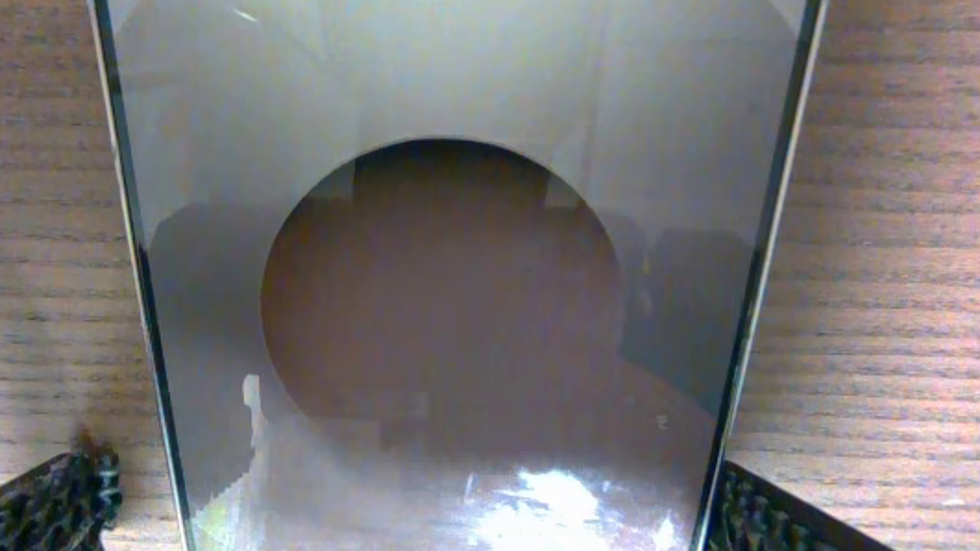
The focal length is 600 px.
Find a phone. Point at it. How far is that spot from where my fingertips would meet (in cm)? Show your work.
Where the fingertips would meet: at (403, 494), depth ≈ 9.5 cm
Phone: at (455, 139), depth ≈ 6.9 cm
Ahead = object depth - fingertip depth = 6.9 - 9.5 = -2.6 cm
Right of the fingertips ≈ 0.6 cm
Down from the fingertips ≈ -5.0 cm
Distance = √(ahead² + right² + down²) = √((-2.6)² + 0.6² + (-5.0)²) = 5.7 cm
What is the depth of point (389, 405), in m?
0.082
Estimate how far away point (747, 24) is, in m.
0.065
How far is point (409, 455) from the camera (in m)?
0.084
